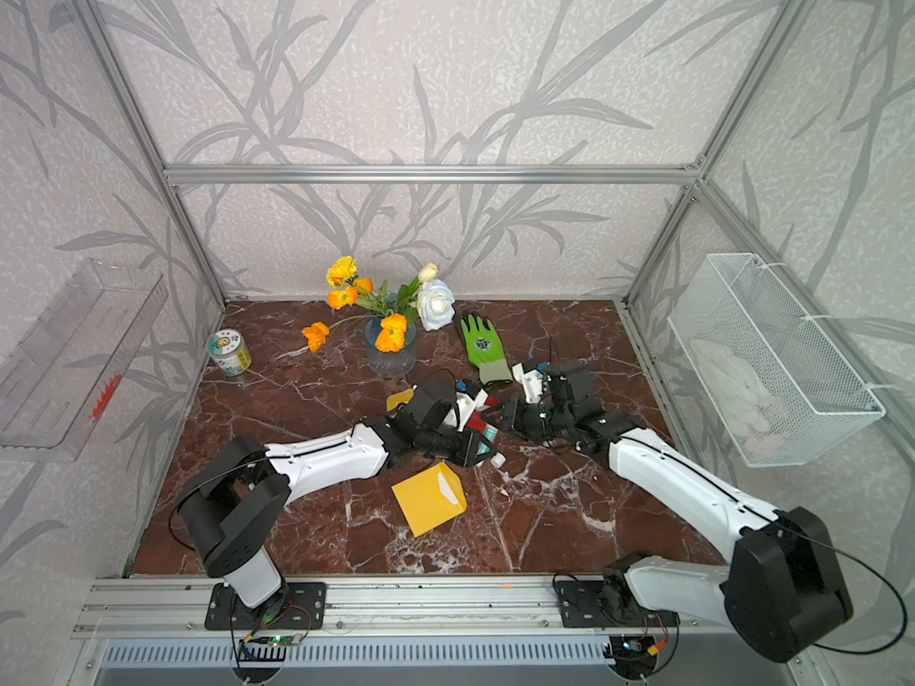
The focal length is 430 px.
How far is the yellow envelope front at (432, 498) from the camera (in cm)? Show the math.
Actual size ≈ 13.2 cm
Edges: (402, 512), (462, 483)
Size in the image = sqrt((462 - 402)^2 + (512 - 483)^2) = 67 px
Depth = focal length * actual size / size in the image = 430 * 13.2 / 67 = 84.7 cm
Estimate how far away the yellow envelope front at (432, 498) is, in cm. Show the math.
Actual size ≈ 11.0 cm
Edges: (420, 473), (445, 523)
Size in the image = sqrt((445 - 420)^2 + (523 - 473)^2) = 56 px
Depth = focal length * actual size / size in the image = 430 * 11.0 / 56 = 84.5 cm
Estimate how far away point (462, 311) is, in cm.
120.3
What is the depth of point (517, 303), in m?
1.228
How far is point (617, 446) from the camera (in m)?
0.574
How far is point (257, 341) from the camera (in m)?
1.140
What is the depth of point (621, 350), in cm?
112.3
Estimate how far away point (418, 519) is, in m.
0.848
